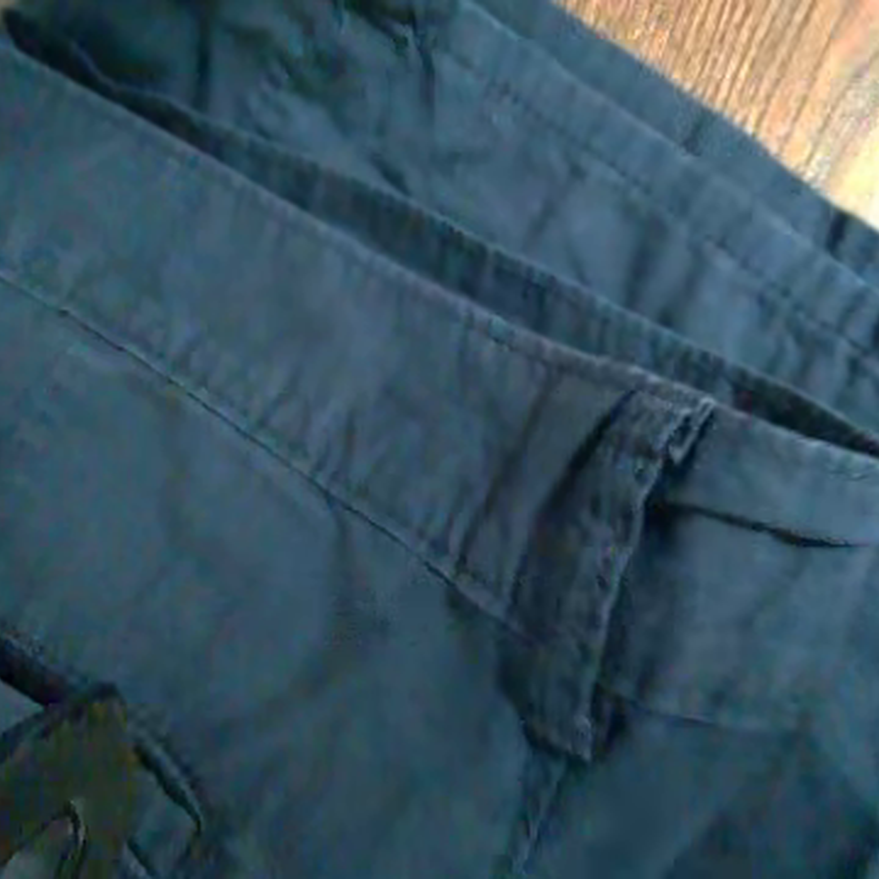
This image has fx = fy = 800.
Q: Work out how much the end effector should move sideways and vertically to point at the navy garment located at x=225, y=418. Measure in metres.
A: left: 0.053; up: 0.012
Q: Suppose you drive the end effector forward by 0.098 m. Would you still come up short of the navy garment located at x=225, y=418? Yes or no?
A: no
